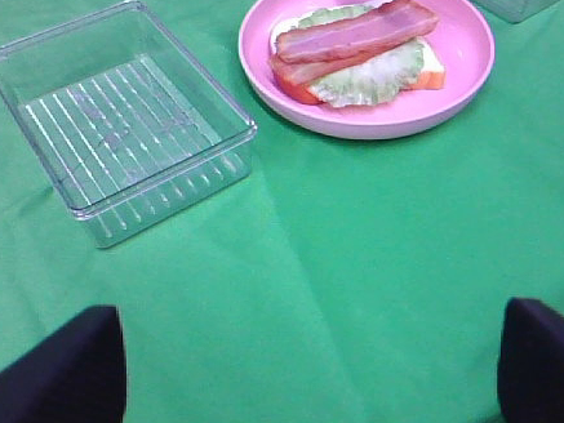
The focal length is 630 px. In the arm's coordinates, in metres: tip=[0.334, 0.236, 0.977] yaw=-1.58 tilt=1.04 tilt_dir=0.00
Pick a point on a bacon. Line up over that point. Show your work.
Bacon: pixel (399, 19)
Spot straight below the gripper: below the image
Offset right in the image ≈ 0.077 m
Offset up in the image ≈ 0.385 m
Image right, in the arm's axes = (cos(yaw), sin(yaw)) = (cos(-1.58), sin(-1.58)) = (-0.009, -1.000)
Image up, in the arm's axes = (-sin(yaw), cos(yaw)) = (1.000, -0.009)
Move = offset right · image right + offset up · image up = 0.077 · (-0.009, -1.000) + 0.385 · (1.000, -0.009) = (0.384, -0.080) m
New position = tip + move = (0.334, 0.236) + (0.384, -0.080) = (0.718, 0.156) m
Length of the move = √(0.384² + (-0.080)²) = 0.392 m
Lined up before moving (within 0.02 m)? 0.392 ≥ 0.02, so no
